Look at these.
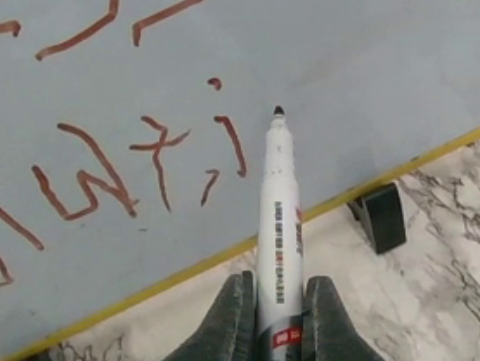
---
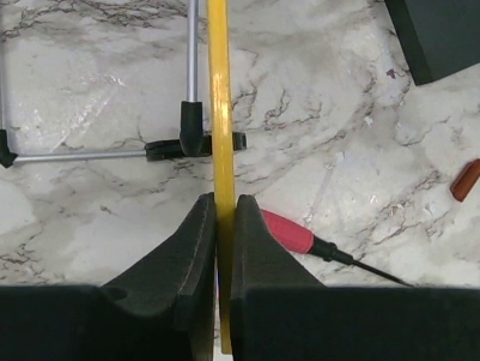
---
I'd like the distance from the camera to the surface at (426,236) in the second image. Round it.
Approx. 16 inches
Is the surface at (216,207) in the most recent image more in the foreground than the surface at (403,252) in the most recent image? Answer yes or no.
Yes
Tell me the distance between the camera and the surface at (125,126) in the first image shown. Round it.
Approx. 7 inches
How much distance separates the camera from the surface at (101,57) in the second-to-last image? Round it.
Approx. 7 inches
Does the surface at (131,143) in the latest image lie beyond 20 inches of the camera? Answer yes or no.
No
